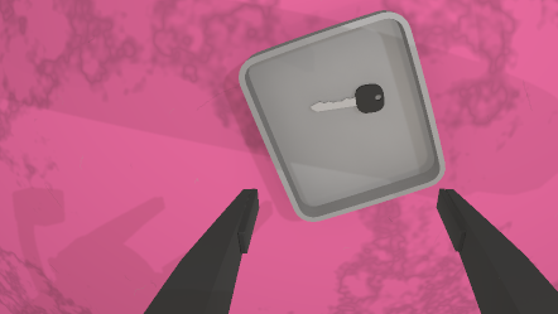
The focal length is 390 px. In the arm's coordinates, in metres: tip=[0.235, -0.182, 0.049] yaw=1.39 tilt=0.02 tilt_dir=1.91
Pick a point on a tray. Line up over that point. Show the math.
Tray: pixel (345, 139)
Going straight down, the gripper lands at: (337, 115)
Offset right in the image ≈ 0.006 m
Offset up in the image ≈ -0.016 m
Image right, in the arm's axes = (cos(yaw), sin(yaw)) = (cos(1.39), sin(1.39)) = (0.180, 0.984)
Image up, in the arm's axes = (-sin(yaw), cos(yaw)) = (-0.984, 0.180)
Move = offset right * image right + offset up * image up = 0.006 * (0.180, 0.984) + (-0.016) * (-0.984, 0.180) = (0.017, 0.003) m
Goal = tip + move = (0.235, -0.182) + (0.017, 0.003) = (0.252, -0.179) m
Distance to move = sqrt(0.017^2 + 0.003^2) = 0.017 m
Lined up to begin with (within 0.02 m)? 0.017 < 0.02, so yes
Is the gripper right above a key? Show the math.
Key: pixel (360, 100)
Going straight down, the gripper lands at: (337, 115)
Offset right in the image ≈ 0.014 m
Offset up in the image ≈ 0.012 m
Image right, in the arm's axes = (cos(yaw), sin(yaw)) = (cos(1.39), sin(1.39)) = (0.180, 0.984)
Image up, in the arm's axes = (-sin(yaw), cos(yaw)) = (-0.984, 0.180)
Move = offset right * image right + offset up * image up = 0.014 * (0.180, 0.984) + 0.012 * (-0.984, 0.180) = (-0.009, 0.016) m
Goal = tip + move = (0.235, -0.182) + (-0.009, 0.016) = (0.226, -0.166) m
Distance to move = sqrt((-0.009)^2 + 0.016^2) = 0.018 m
Lined up (within 0.02 m)? 0.018 < 0.02, so yes
